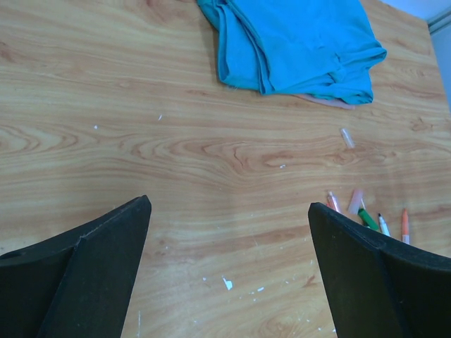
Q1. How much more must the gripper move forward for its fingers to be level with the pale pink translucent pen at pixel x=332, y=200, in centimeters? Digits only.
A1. 14.0

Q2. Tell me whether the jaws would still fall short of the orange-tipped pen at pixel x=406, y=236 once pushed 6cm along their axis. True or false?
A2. True.

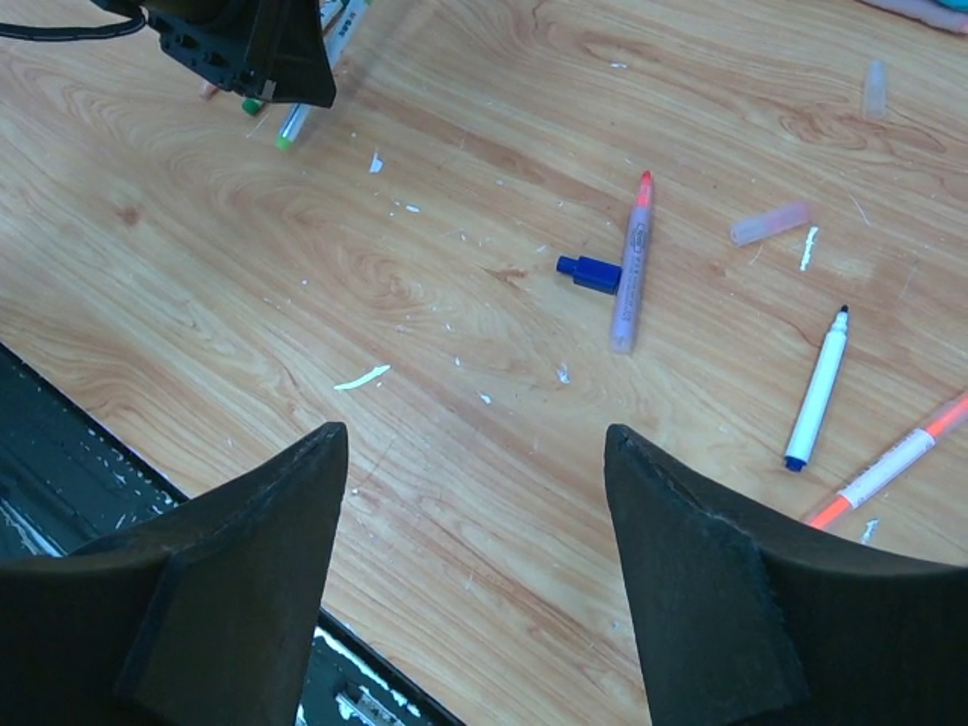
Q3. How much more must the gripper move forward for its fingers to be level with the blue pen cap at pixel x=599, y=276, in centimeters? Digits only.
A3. 15.3

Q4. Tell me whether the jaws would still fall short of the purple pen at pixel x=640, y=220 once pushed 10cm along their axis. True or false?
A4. True.

